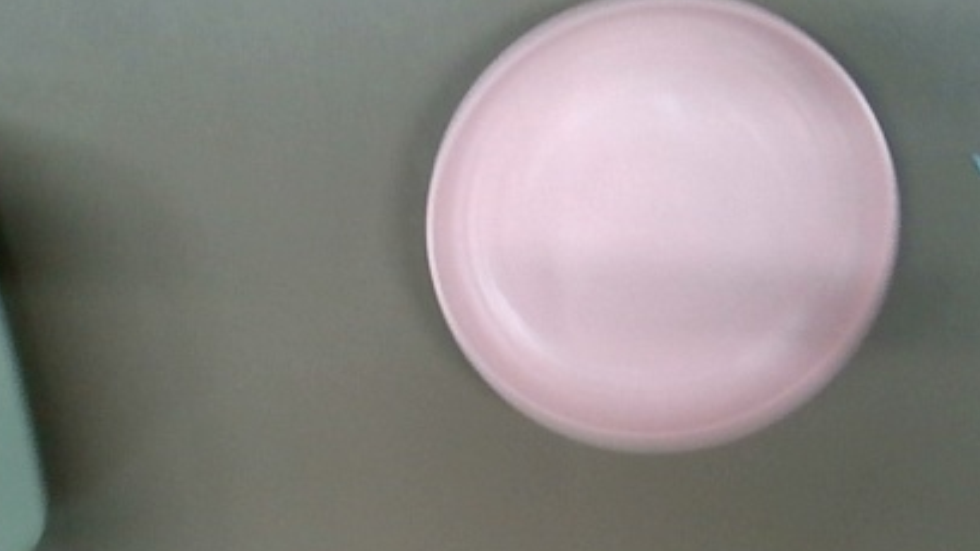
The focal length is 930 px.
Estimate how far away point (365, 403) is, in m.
0.459
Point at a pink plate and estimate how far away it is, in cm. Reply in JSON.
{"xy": [662, 212], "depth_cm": 41.2}
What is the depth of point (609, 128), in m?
0.400
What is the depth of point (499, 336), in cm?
42.9
